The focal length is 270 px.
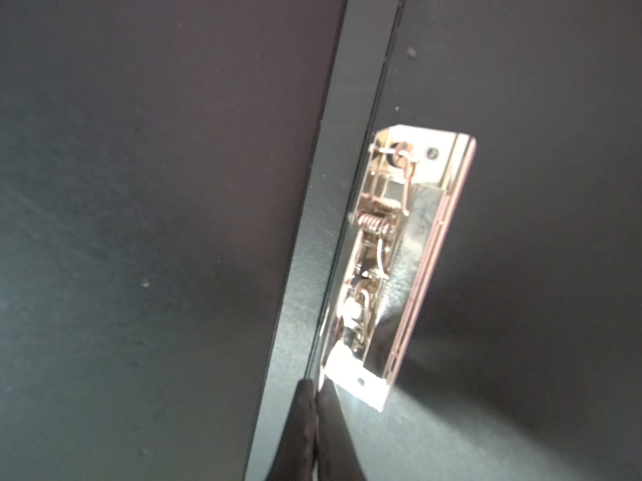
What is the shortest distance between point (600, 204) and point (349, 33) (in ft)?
0.315

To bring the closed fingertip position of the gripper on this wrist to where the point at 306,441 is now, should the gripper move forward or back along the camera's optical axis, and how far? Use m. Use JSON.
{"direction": "back", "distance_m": 0.028}

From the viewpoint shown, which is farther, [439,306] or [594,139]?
[439,306]

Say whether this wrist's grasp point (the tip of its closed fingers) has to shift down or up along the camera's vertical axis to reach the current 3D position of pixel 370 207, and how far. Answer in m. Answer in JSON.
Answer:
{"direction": "up", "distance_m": 0.063}

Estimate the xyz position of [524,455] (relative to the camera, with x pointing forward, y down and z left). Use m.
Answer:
(0.089, 0.065, -0.065)

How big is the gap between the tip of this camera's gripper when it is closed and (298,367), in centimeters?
4.2

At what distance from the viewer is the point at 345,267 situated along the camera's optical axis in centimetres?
11.8

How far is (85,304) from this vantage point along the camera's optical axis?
0.088 metres

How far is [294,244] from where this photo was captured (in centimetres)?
13.1

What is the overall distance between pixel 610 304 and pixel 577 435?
0.127ft

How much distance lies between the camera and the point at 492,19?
82 millimetres

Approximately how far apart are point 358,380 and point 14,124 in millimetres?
135

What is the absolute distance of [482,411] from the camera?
0.093 metres

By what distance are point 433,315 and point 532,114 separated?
0.218ft

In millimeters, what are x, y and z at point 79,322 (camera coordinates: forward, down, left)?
(88, 26, 82)

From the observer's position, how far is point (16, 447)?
8.9 centimetres

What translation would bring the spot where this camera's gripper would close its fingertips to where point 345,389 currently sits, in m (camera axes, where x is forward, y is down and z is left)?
(0.024, 0.010, -0.014)

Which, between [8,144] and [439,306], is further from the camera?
[439,306]

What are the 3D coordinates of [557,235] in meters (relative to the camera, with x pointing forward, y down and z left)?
(0.080, -0.001, -0.068)

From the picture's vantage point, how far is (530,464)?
0.289ft

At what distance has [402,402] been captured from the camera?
10.6 centimetres

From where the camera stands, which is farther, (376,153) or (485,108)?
(376,153)

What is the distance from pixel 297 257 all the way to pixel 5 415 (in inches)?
4.42

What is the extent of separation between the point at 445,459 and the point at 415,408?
18 millimetres

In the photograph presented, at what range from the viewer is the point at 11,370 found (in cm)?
8.2
